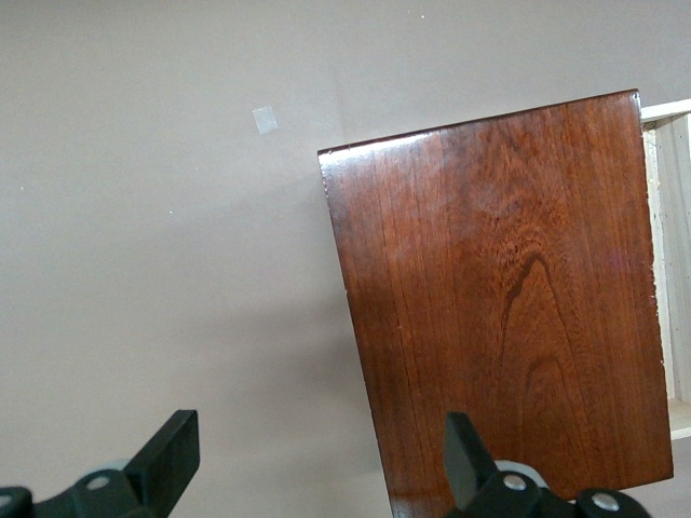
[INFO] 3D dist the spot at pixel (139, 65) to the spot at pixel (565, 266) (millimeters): 518
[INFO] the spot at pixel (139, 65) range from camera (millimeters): 501
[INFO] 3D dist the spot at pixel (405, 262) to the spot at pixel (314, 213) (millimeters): 226
